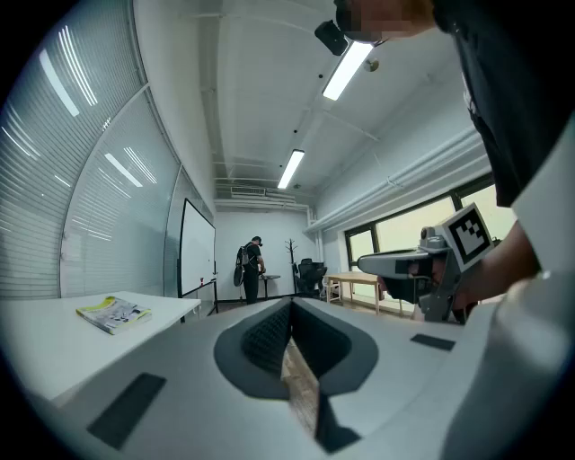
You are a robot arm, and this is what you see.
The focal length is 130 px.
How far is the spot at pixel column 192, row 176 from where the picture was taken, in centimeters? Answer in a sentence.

In this image, the depth of the spot at pixel column 192, row 176 is roughly 179.1 centimeters.

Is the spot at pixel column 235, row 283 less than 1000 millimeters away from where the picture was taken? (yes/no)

No

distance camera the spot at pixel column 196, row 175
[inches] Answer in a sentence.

Measured from the camera, the spot at pixel column 196, row 175 is 75.8 inches away.

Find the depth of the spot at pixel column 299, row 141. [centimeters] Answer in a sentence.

The spot at pixel column 299, row 141 has a depth from the camera of 222.2 centimeters.

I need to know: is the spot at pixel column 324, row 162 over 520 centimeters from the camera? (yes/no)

No

